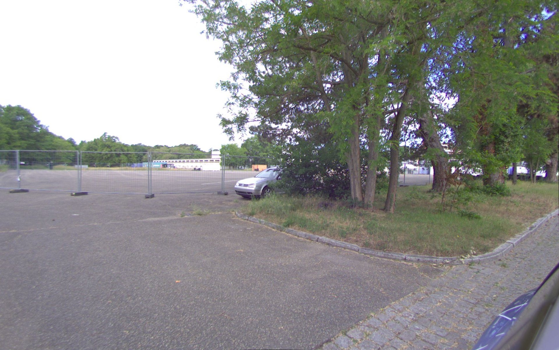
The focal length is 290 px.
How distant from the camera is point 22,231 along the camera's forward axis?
20.4 feet

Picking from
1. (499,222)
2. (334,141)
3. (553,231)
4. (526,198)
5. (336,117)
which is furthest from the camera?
(526,198)

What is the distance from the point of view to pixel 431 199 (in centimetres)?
1147

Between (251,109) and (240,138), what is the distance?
106cm

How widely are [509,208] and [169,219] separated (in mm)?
10925

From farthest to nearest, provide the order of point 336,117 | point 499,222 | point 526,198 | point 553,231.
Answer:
point 526,198
point 553,231
point 499,222
point 336,117

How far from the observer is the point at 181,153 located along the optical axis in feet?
45.0

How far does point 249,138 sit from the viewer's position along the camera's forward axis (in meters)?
10.1

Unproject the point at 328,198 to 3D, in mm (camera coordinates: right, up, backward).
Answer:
(1780, -866, -9800)

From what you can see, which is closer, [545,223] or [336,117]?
[336,117]

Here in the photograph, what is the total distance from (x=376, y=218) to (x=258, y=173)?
24.8 feet

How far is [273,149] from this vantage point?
9.63 metres

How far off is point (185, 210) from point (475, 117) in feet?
27.6

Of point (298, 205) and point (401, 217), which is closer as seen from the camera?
point (401, 217)

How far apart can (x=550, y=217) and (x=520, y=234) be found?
4124 millimetres

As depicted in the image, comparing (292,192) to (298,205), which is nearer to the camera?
(298,205)

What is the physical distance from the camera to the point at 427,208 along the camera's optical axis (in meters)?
9.95

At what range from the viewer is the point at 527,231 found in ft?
23.6

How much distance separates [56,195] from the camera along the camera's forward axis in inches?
520

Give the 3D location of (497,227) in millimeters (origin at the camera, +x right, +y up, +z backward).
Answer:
(5175, -1246, -6746)

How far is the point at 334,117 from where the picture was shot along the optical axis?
183 inches

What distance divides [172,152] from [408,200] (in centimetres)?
1055

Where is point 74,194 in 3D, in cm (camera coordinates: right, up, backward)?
(-914, -99, -1310)
